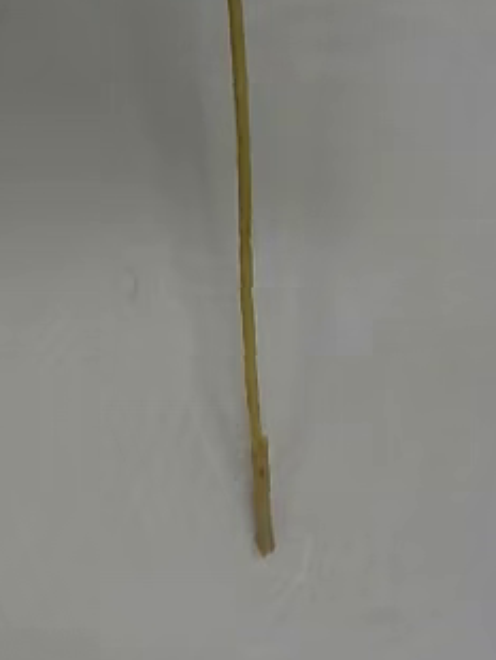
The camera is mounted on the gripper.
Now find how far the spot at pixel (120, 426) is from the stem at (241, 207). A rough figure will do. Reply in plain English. A straight line from the stem at (241, 207) to the spot at pixel (120, 426) would be 61 mm long.
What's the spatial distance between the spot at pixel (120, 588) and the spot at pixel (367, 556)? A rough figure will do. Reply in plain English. The straight-line distance between the spot at pixel (120, 588) and the spot at pixel (367, 556) is 68 mm.
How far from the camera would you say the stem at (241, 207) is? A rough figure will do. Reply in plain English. The stem at (241, 207) lies at roughly 196 mm from the camera.
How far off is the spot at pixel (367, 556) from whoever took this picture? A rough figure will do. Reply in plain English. From the look of it, the spot at pixel (367, 556) is 230 mm from the camera.
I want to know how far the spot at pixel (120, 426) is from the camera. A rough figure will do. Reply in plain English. In this image, the depth of the spot at pixel (120, 426) is roughly 205 mm.
